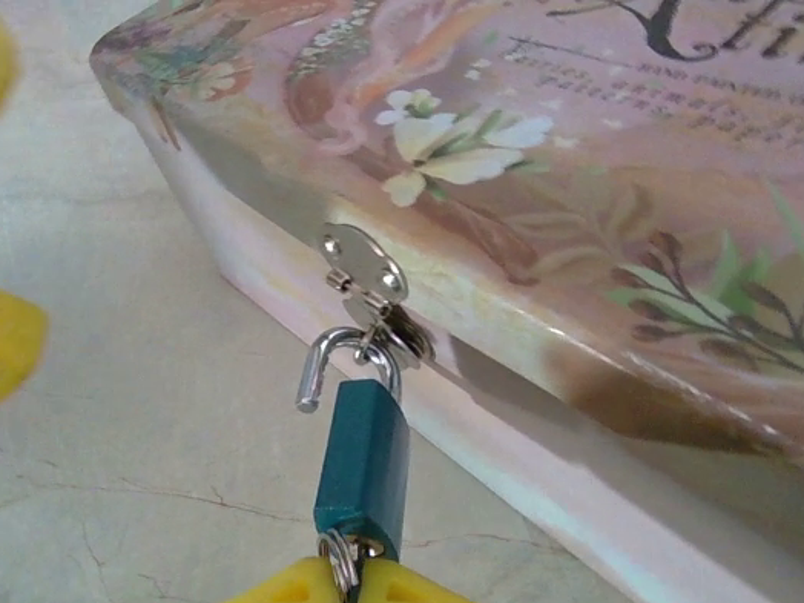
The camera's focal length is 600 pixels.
Based on this photo, does the pink tin at pixel (577, 200) appear right of the end effector?
1) Yes
2) No
Answer:
1) Yes
Compared to the pink tin at pixel (577, 200), does the small blue padlock at pixel (362, 453) lie to the left or the right in this wrist-camera image?
1) left
2) right
Answer:
1) left
Vertically in the image, from the pink tin at pixel (577, 200) to the small blue padlock at pixel (362, 453): up or down?
1) up
2) down
Answer:
2) down
